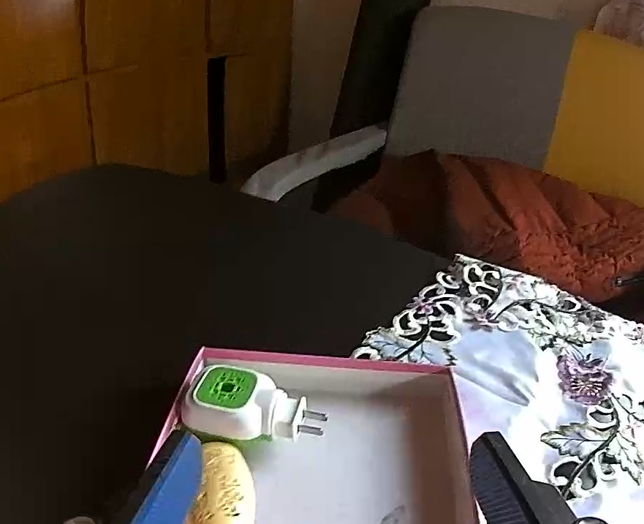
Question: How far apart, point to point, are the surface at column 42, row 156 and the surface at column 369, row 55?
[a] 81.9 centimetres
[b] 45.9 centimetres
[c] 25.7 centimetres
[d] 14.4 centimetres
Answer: a

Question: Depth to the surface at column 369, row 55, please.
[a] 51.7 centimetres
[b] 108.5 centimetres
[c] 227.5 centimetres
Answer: b

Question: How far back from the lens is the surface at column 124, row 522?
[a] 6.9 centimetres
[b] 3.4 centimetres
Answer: a

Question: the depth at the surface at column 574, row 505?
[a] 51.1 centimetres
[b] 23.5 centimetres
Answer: b

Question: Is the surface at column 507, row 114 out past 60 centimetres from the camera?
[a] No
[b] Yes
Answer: b

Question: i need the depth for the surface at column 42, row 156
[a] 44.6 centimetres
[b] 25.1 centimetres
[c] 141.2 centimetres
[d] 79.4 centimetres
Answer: d

